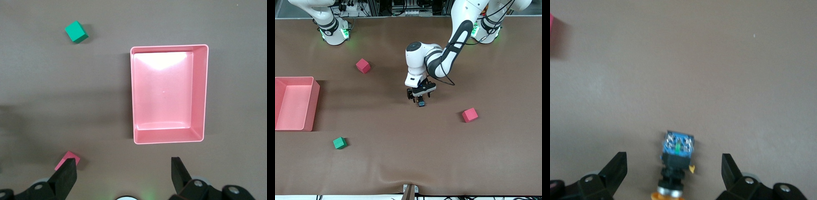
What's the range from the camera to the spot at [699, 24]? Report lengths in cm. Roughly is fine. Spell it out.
twenty-five centimetres
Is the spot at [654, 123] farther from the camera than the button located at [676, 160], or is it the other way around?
the spot at [654, 123]
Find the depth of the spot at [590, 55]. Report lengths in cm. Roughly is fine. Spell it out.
twenty-four centimetres
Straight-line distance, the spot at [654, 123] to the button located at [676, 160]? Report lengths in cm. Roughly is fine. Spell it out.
six centimetres
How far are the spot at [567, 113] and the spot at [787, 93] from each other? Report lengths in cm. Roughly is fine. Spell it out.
thirty-one centimetres
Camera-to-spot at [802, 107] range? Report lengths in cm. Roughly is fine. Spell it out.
twenty-two centimetres
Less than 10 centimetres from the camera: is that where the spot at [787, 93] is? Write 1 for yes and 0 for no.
0
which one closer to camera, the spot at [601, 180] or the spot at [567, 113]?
the spot at [601, 180]
